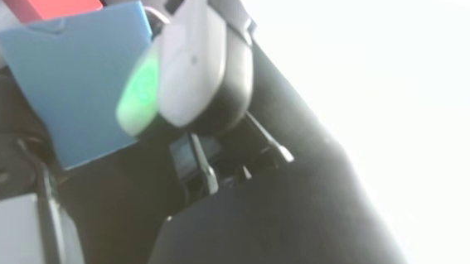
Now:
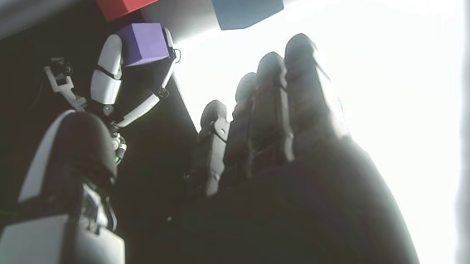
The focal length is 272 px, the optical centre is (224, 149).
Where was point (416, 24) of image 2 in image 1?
out of view
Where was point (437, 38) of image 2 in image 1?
out of view
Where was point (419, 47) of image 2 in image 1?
out of view
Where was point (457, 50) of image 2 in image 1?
out of view
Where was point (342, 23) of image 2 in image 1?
out of view
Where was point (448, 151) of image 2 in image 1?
out of view
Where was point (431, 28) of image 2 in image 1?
out of view
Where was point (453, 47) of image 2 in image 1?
out of view
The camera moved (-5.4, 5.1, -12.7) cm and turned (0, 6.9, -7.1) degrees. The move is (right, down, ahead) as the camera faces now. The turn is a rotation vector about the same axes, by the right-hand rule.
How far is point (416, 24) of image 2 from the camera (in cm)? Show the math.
Same point in image 1: out of view, so can't triangulate
Depth by eye: about 37.9 cm
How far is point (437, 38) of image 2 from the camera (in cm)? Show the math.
Same point in image 1: out of view, so can't triangulate
Depth by eye: about 37.5 cm
